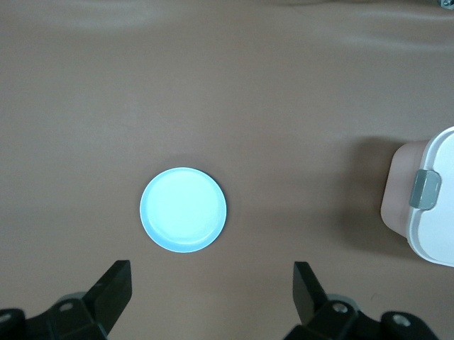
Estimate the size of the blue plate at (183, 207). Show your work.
Physical span ≈ 18.6 cm
Edge pixels: (183, 167), (183, 252)
Apparent span = 252 - 167 = 85 px
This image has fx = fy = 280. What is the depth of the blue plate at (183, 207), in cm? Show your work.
Depth = focal length × physical span / apparent span = 280 × 18.6 / 85 = 61.3 cm
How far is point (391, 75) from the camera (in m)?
0.588
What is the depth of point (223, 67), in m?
0.586
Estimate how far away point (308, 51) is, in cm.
58.4
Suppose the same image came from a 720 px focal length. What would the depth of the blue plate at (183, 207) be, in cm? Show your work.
Depth = focal length × physical span / apparent span = 720 × 18.6 / 85 = 157.6 cm
